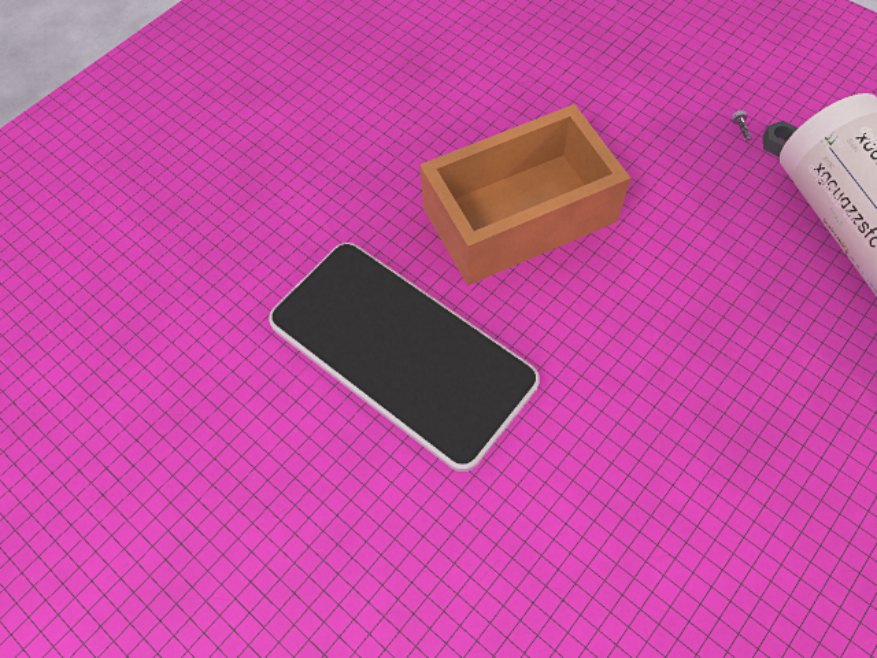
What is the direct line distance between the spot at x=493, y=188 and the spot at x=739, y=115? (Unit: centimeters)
17
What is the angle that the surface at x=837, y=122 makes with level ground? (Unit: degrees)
29
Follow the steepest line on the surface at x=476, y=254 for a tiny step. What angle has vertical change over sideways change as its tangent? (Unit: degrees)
90
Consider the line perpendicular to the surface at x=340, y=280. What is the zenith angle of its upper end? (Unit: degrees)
0
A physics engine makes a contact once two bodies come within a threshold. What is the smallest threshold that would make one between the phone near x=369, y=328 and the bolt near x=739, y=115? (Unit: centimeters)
21
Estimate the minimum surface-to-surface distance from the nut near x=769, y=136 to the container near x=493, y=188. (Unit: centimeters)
11
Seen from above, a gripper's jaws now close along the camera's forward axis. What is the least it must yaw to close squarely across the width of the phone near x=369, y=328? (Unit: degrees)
39
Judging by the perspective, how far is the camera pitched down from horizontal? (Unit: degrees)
63
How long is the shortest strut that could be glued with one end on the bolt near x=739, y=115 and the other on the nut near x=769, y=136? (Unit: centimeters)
1
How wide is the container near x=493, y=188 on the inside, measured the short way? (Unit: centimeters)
5
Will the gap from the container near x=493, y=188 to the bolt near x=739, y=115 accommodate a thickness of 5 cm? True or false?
true
